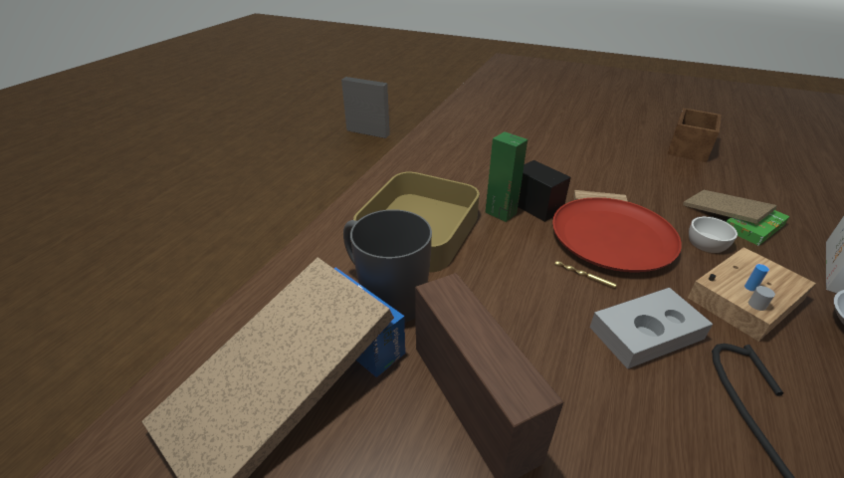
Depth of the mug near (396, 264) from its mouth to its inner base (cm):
9
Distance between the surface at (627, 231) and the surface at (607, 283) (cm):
12
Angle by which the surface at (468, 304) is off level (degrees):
0
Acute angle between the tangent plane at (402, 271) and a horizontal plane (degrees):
88
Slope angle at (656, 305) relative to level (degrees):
0
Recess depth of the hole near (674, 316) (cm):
1
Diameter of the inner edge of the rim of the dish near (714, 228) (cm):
5
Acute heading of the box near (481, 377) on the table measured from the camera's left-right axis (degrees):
64
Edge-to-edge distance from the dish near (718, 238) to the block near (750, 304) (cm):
2
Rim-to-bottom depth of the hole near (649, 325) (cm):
2
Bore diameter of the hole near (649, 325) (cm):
3
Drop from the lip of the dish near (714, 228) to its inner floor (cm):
2
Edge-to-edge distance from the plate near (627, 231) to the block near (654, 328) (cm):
4
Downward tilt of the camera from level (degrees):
37
